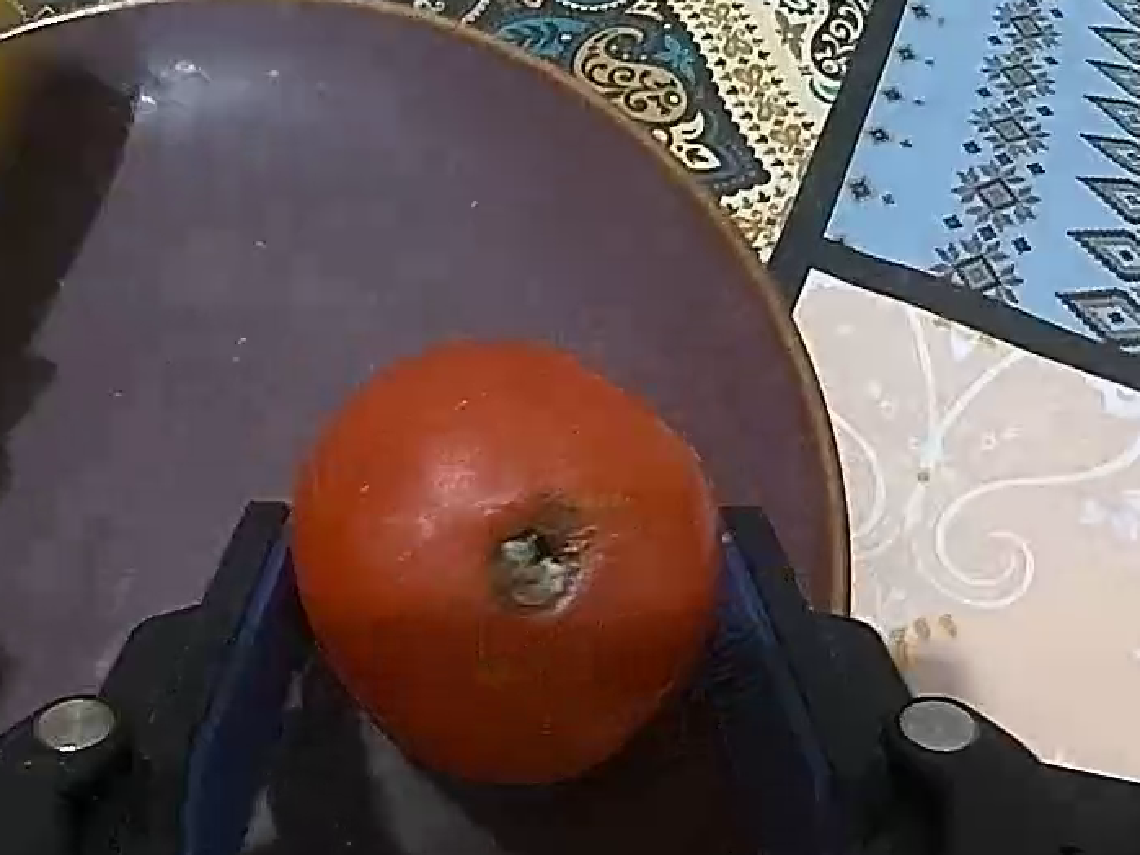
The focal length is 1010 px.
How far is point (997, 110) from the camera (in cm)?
18.3
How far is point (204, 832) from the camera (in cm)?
7.1
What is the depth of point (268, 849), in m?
0.114
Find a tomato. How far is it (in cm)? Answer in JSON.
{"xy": [504, 537], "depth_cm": 9.5}
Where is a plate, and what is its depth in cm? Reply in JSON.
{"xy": [250, 199], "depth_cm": 16.4}
